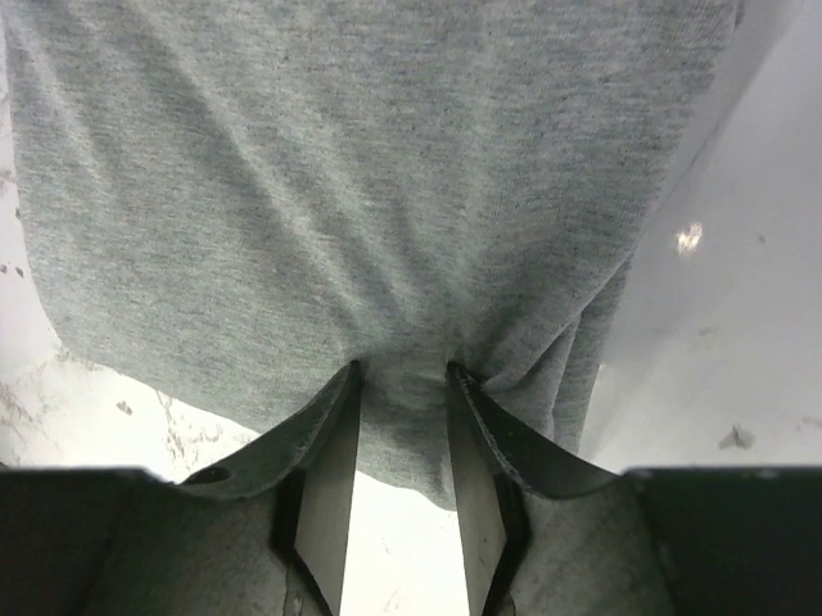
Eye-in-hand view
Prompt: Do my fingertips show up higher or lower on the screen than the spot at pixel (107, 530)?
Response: Higher

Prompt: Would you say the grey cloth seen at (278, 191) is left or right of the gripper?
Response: Left

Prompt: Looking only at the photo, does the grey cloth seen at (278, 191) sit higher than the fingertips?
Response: Yes

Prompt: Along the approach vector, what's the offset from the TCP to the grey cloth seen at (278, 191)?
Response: 3.9 cm

